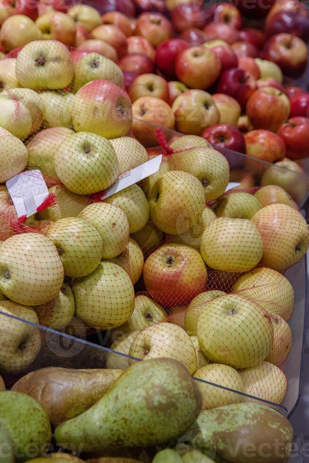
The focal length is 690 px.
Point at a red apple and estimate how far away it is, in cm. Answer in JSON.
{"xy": [268, 108], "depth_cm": 109.2}
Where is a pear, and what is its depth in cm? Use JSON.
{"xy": [138, 409], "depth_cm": 52.5}
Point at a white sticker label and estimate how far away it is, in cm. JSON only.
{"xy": [27, 192], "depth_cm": 71.4}
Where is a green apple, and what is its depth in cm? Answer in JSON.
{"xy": [235, 331], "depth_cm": 65.0}
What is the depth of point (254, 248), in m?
0.747
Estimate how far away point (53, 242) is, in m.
0.651
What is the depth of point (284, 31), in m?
1.377
